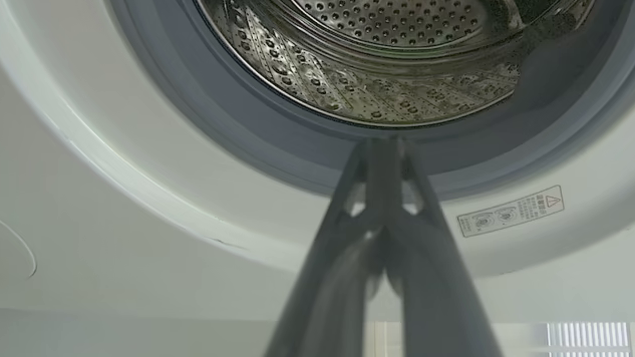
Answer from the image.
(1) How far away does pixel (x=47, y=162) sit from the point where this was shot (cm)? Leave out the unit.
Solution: 40.2
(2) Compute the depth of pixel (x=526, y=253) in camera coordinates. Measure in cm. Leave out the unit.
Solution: 38.1
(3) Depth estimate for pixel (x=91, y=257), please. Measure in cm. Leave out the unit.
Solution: 47.3
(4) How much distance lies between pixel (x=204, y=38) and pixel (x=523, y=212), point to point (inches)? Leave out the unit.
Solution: 11.0
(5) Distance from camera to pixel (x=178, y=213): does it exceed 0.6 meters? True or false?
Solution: False
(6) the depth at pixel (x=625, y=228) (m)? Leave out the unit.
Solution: 0.335
